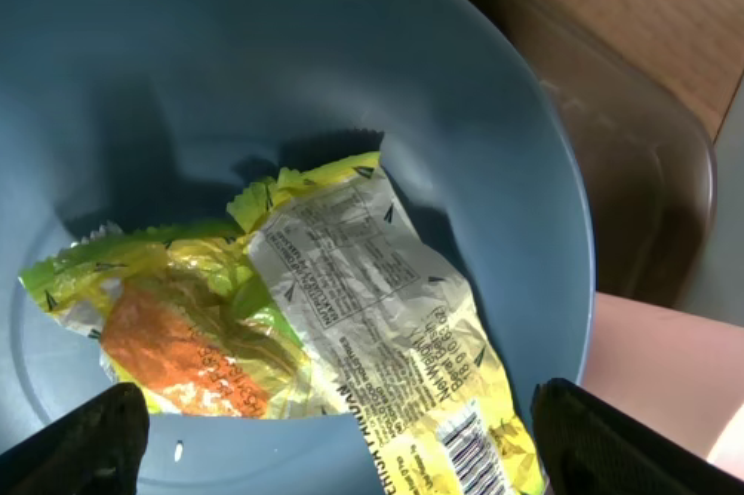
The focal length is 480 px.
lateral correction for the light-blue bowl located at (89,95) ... 6 centimetres left.
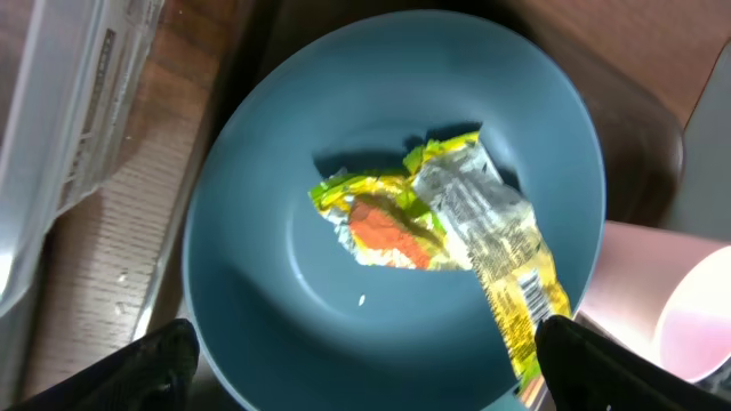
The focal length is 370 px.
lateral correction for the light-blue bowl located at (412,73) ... 2 centimetres right.
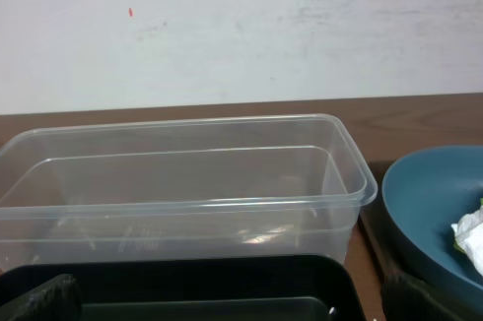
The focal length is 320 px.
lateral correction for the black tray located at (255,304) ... 2 centimetres right.
